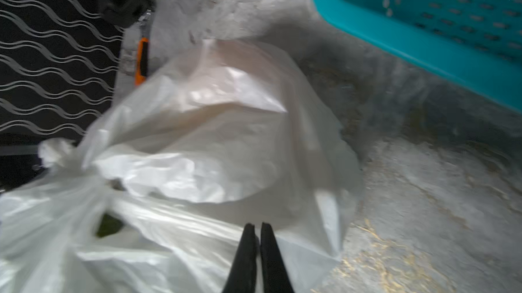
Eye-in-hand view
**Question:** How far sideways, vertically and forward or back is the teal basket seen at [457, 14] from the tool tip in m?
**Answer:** Right by 0.158 metres, then up by 0.093 metres, then forward by 0.119 metres

